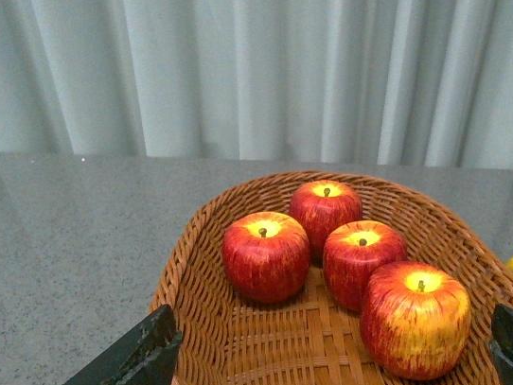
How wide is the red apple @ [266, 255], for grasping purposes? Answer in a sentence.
I'd estimate 0.068 m.
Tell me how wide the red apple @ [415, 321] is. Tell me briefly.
About 0.062 m.
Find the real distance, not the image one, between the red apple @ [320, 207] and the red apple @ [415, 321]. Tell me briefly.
About 0.141 m, straight-line.
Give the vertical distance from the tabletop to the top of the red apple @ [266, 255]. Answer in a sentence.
It reaches 0.076 m.
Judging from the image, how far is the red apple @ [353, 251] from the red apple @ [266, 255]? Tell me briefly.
Looks like 0.064 m.
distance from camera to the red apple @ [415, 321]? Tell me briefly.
0.213 m or so.
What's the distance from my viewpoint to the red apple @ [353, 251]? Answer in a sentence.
The red apple @ [353, 251] sits about 0.279 m away.
